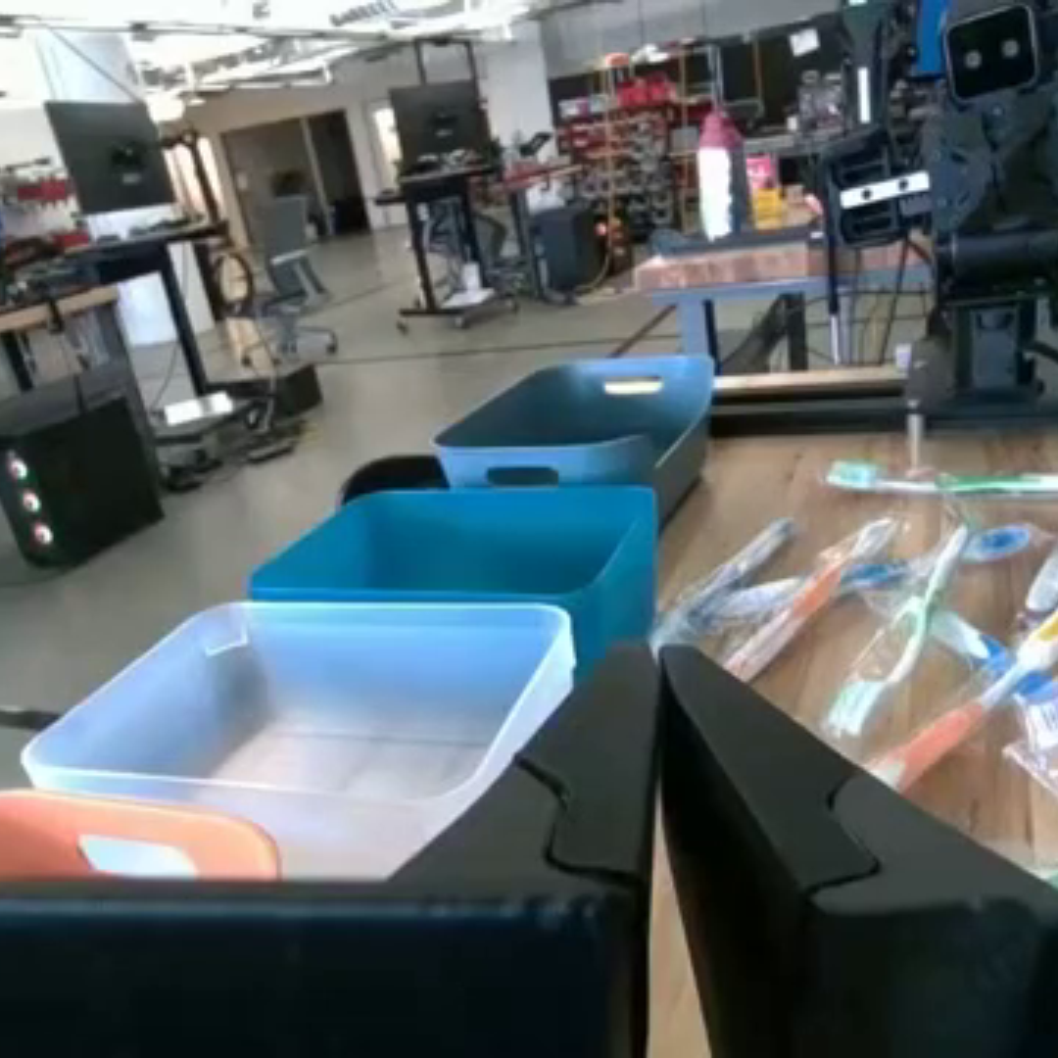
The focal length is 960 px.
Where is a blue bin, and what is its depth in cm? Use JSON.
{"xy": [471, 545], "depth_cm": 55.7}
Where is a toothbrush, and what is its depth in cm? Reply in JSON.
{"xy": [915, 759], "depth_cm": 36.3}
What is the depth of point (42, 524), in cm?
329.2
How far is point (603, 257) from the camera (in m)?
5.174
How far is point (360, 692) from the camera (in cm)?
44.3
